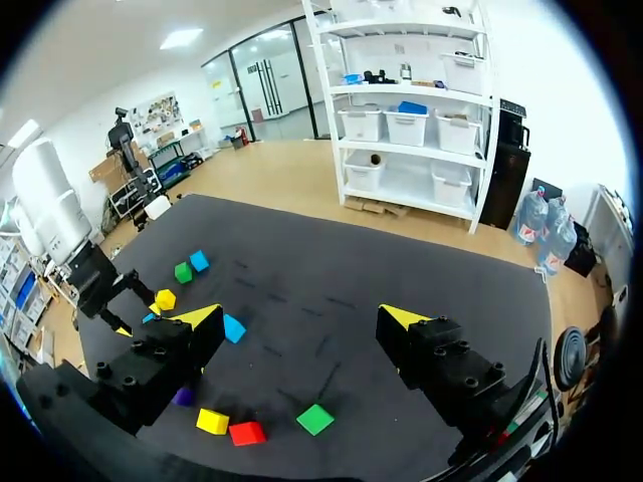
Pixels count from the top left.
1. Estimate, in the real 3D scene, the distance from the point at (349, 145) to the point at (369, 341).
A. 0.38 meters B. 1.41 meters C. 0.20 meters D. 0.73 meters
B. 1.41 meters
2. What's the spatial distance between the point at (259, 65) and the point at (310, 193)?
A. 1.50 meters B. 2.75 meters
B. 2.75 meters
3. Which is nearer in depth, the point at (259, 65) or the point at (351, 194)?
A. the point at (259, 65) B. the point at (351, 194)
B. the point at (351, 194)
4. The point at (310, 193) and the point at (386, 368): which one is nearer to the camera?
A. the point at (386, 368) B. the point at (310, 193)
A. the point at (386, 368)
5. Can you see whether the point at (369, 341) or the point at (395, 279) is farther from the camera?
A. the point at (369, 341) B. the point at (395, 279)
B. the point at (395, 279)
